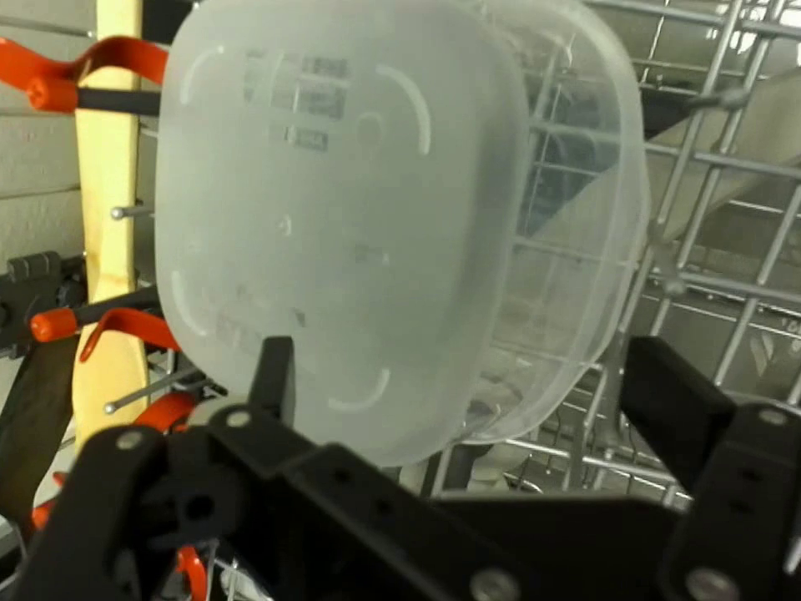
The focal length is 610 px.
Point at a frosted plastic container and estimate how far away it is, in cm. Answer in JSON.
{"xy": [355, 215], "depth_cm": 17.4}
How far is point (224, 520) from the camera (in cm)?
11.6
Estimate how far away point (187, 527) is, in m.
0.114
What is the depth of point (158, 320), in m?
0.255
